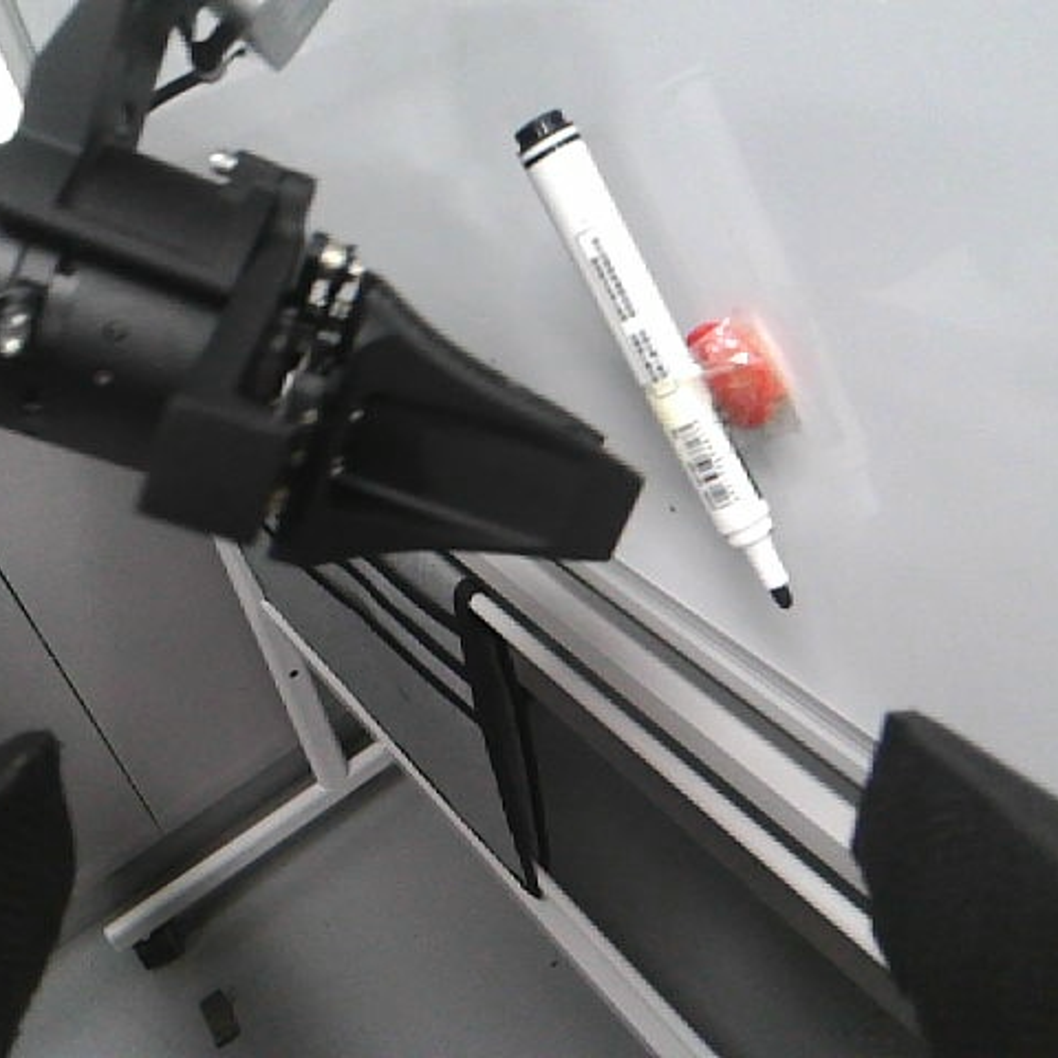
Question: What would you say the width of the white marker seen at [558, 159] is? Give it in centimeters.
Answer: 1.4

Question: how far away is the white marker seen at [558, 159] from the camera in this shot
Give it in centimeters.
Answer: 26.0

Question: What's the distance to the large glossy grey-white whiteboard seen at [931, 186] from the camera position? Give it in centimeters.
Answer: 21.1

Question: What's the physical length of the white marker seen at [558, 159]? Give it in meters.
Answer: 0.137

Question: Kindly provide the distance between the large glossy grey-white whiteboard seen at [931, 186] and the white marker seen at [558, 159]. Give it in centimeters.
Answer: 8.6

